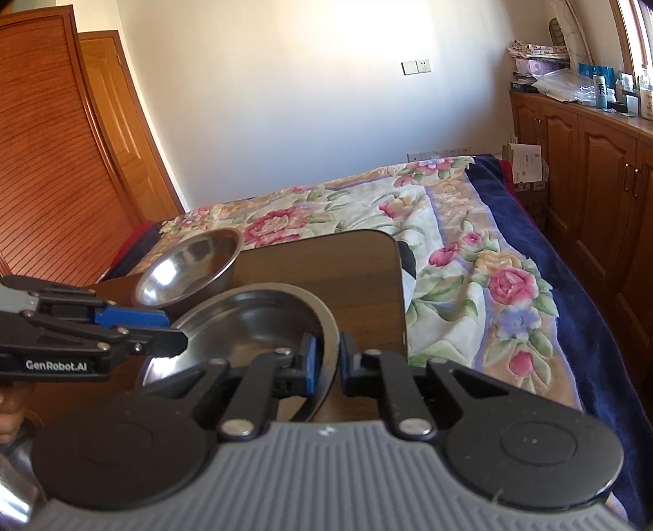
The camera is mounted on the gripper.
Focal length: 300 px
Q1. Looking at this photo, what's the depth of point (423, 283)? No need to be exact. Don't use digits.
A1. six hundred nineteen millimetres

Q2. Estimate depth: the floral bedspread at (449, 244). No need to be exact. Don't use digits.
A2. six hundred ninety-six millimetres

Q3. What's the z-distance of point (247, 185) from the camera? No need to be exact. Don't use digits.
A3. two thousand one hundred twelve millimetres

Q4. What's the camera's distance to point (341, 217)? No need to be exact. Don't use digits.
A4. nine hundred seventy-eight millimetres

Q5. Checking: how far is point (569, 381) from my camera right now? No need to be exact. Don't use digits.
A5. three hundred thirty millimetres

